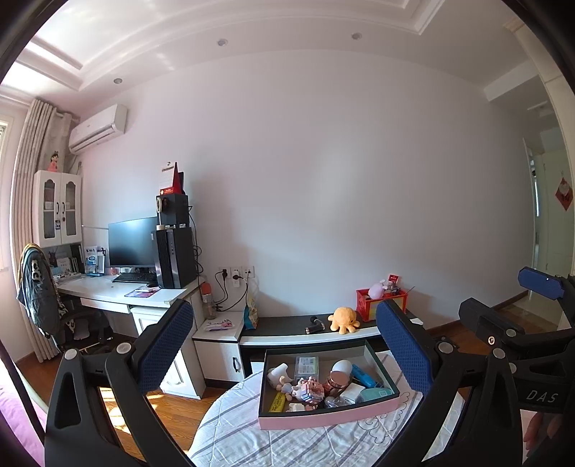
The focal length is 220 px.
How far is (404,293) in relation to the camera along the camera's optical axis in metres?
1.339

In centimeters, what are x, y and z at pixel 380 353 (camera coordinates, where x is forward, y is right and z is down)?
(53.4, 28.2, 33.8)

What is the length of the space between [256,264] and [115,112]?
72.01 inches

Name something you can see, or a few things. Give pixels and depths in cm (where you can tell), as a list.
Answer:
- low dark-topped cabinet [288,329]: 132.2 cm
- striped cloth [288,445]
- blue stick [363,375]: 40.9 cm
- orange plush octopus [344,319]: 123.0 cm
- white desk [119,291]: 112.1 cm
- red toy crate [364,306]: 132.5 cm

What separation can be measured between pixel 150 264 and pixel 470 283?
2.705 m

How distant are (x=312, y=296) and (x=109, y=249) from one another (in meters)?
1.626

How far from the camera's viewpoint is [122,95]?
1.451 metres

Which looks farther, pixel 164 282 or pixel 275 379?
pixel 164 282

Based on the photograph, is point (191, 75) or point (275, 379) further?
point (191, 75)

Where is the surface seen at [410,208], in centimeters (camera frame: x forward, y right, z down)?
(146.4, 95.8, -20.9)

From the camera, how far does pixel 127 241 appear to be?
1363 millimetres

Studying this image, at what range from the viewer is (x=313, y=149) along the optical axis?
4.791 feet

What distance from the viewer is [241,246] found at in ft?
4.928

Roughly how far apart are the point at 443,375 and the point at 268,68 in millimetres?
1987

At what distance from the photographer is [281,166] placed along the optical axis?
1470 mm

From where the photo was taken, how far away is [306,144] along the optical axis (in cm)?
145.9

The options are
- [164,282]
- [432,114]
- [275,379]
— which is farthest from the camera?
[432,114]

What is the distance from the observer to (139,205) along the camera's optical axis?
4.934ft
